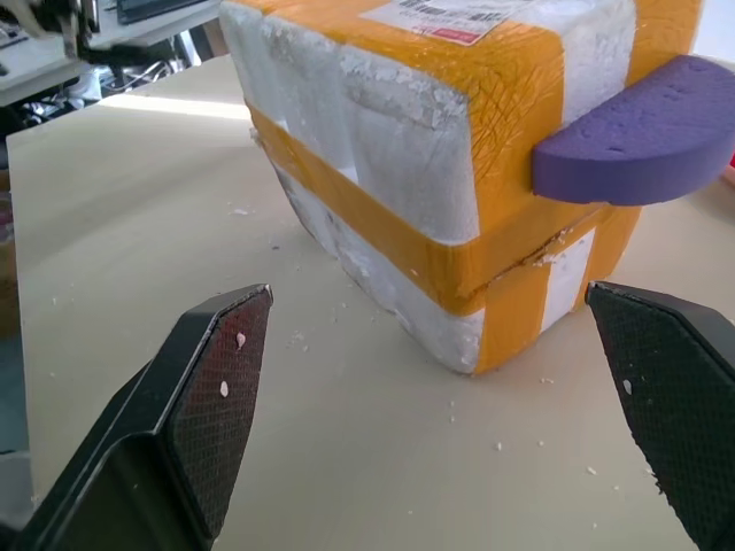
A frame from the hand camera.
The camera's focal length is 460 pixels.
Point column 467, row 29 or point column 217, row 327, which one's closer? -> point column 217, row 327
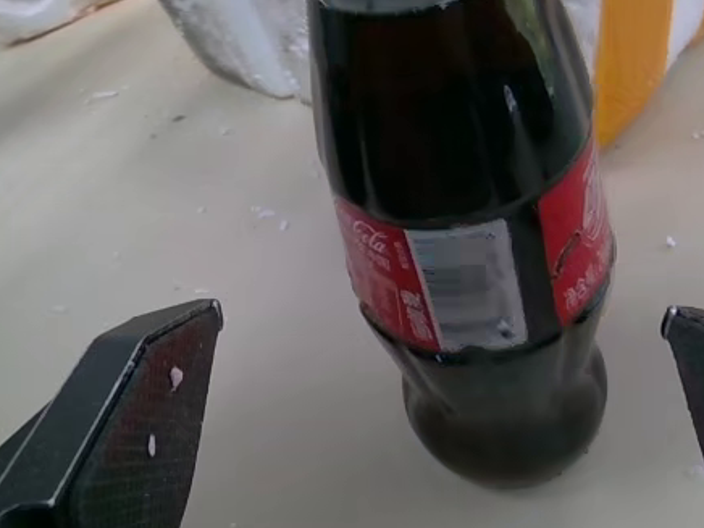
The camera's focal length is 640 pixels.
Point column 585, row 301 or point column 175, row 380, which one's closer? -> point column 175, row 380
